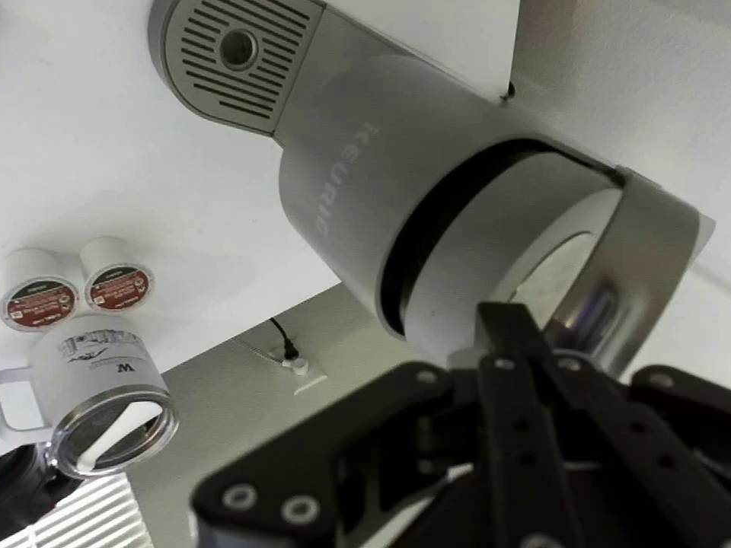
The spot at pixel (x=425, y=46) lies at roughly 20.6 inches from the camera.
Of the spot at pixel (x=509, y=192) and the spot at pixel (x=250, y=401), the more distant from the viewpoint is the spot at pixel (x=250, y=401).
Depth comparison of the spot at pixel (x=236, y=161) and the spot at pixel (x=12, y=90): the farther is the spot at pixel (x=236, y=161).
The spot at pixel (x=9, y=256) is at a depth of 16.8 inches.
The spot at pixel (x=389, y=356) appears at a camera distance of 45.3 inches.
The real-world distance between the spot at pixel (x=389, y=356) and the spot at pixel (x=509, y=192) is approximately 38.0 inches.
